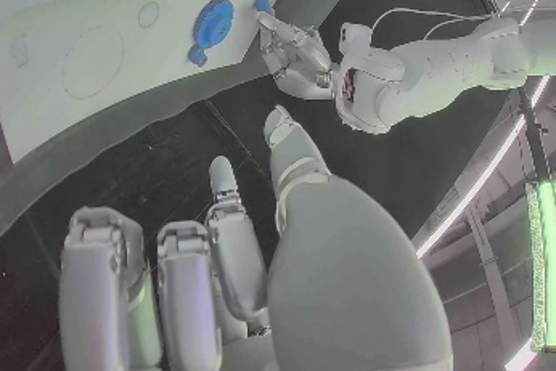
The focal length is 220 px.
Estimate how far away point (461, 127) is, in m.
0.987
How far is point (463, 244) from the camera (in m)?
2.172
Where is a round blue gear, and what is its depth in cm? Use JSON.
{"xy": [214, 21], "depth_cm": 22.1}
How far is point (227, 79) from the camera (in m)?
0.416
